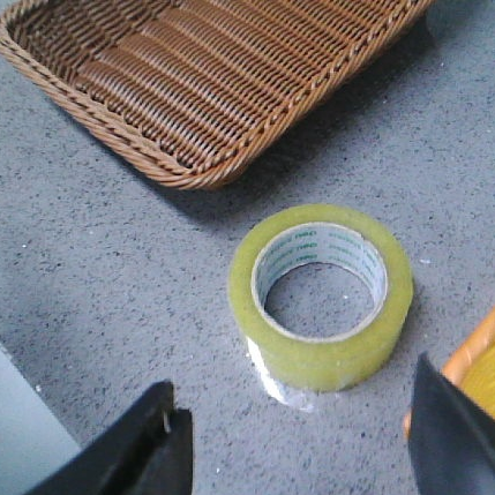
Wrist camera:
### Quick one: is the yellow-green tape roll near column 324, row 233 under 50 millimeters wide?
no

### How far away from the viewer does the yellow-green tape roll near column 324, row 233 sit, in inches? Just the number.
14.4

